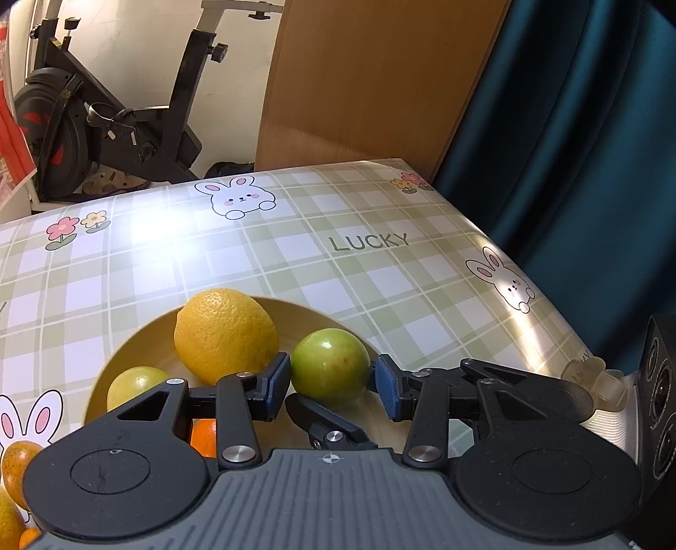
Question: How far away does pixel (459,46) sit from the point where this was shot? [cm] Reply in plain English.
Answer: The z-distance from the camera to pixel (459,46) is 33.7 cm.

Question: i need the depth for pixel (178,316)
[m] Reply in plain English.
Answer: Looking through the camera, pixel (178,316) is about 0.160 m away.

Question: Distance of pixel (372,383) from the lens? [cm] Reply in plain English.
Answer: Measured from the camera, pixel (372,383) is 15.0 cm away.

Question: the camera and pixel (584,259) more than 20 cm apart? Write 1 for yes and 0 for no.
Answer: 1

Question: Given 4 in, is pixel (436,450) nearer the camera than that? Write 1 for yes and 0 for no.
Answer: 1

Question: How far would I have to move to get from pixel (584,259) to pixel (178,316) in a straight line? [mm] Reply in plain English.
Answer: The direct distance between pixel (584,259) and pixel (178,316) works out to 435 mm.

